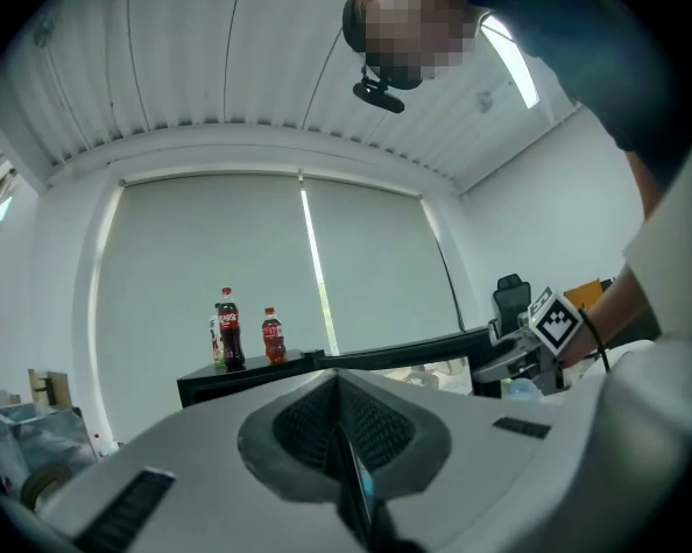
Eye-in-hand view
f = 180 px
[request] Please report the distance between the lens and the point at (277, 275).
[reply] I'd say 121.2 centimetres.
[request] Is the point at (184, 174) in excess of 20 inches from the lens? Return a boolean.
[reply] True
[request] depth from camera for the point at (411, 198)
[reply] Its depth is about 230.2 centimetres.
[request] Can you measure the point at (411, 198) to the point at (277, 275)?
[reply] Close to 208.6 centimetres.
